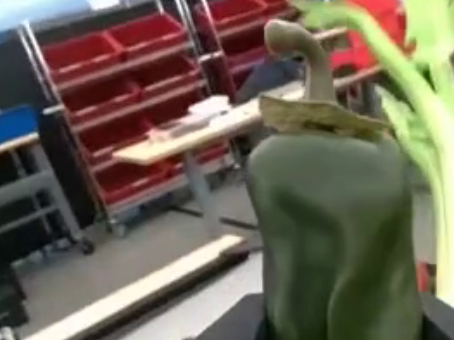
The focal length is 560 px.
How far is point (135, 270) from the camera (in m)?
3.197
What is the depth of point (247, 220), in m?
3.392
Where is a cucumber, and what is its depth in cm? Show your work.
Location: (340, 311)
Opposite edges: (266, 302), (417, 290)
Span in the image = √((417 − 266)² + (302 − 290)²) = 151 px
Actual span ≈ 2.5 cm
Depth = focal length × actual span / span in the image = 560 × 2.5 / 151 = 9.3 cm
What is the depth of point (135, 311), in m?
0.580
